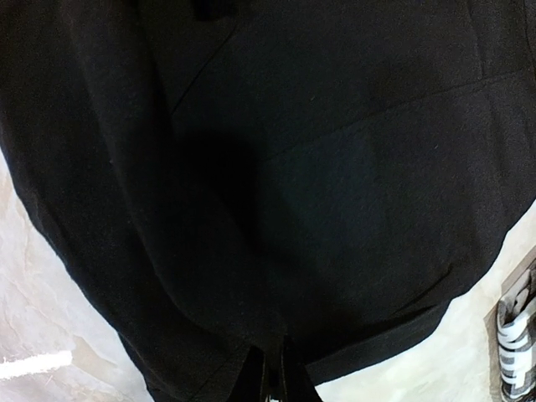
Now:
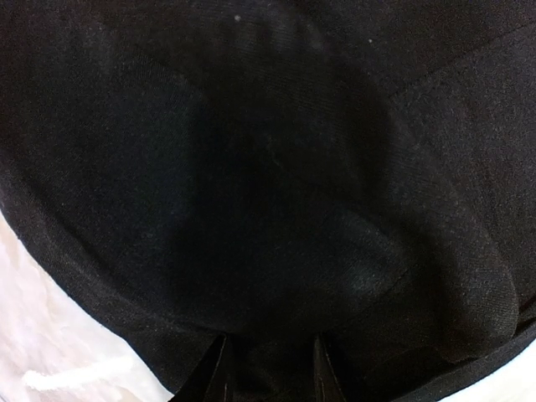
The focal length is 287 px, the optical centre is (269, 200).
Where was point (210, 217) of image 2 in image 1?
[172, 188]
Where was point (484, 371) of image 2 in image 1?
[386, 349]
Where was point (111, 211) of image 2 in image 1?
[98, 177]
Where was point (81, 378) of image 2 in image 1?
[39, 329]
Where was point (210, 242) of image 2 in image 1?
[169, 206]
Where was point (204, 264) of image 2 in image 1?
[163, 222]
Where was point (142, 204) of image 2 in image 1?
[123, 174]
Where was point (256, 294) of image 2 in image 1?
[197, 249]
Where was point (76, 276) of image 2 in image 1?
[57, 228]
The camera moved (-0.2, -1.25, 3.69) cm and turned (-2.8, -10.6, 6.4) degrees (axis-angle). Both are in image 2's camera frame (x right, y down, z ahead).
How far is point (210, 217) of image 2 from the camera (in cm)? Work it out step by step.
In image 1: (172, 188)
Lens distortion: small
Corrected for the turn = (172, 188) rotated by (2.8, 10.6, -6.4) degrees = (227, 182)
Parallax in y = 182 - 217 = -35 px
Pixels from centre = 182 - 200 = -18 px
Depth = (focal length * move down - pixels from centre * move ahead) / parallax = (287 * (-1.25) - (-18) * 3.69) / (-35) = (-358.75 - (-66.42)) / (-35) = -292.33 / (-35) = 8.4 cm
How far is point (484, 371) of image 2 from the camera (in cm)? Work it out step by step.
In image 1: (386, 349)
Lens distortion: too large to triangulate
Estimated depth ≈ 9.6 cm
